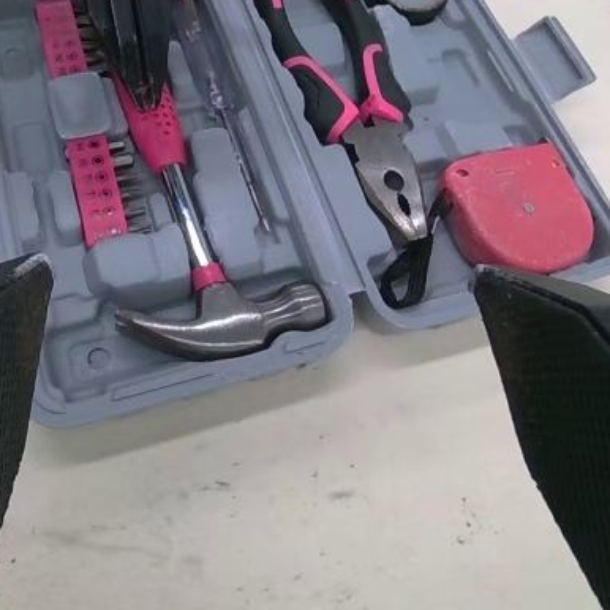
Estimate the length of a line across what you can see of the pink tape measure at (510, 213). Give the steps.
Physical size ≈ 6.0 cm
Edge pixels: (448, 225), (584, 200)
Size in pixels = √((584 − 448)² + (225 − 200)²) = 138 px
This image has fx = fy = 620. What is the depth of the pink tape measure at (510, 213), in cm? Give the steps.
Distance from the camera = focal length × physical size / size in pixels = 620 × 6.0 / 138 = 27.0 cm
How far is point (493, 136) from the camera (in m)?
0.269
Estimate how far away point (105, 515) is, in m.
0.209
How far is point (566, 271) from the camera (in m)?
0.242
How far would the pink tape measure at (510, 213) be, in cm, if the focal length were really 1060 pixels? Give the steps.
Distance from the camera = focal length × physical size / size in pixels = 1060 × 6.0 / 138 = 46.1 cm
